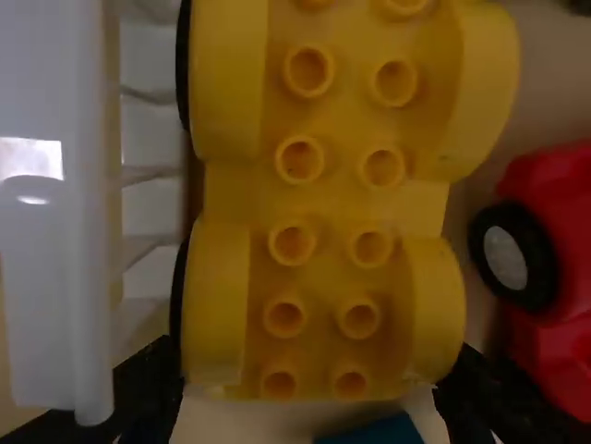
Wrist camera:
Operator: TCP to the red car at pixel (572, 231), side/vertical/depth components, in centimetres? A rough figure will do.
Robot: 6 cm to the right; 4 cm up; 0 cm back
Operator: I want to know how far the bumps at pixel (301, 158) is from the camera. Answer in centimetres. A rough figure will do.
Robot: 7 cm
Operator: Homework: in the wrist camera image, how far above or below the gripper axis is the bumps at pixel (301, 158), in centimetres? A rough figure will do.
Robot: 5 cm up
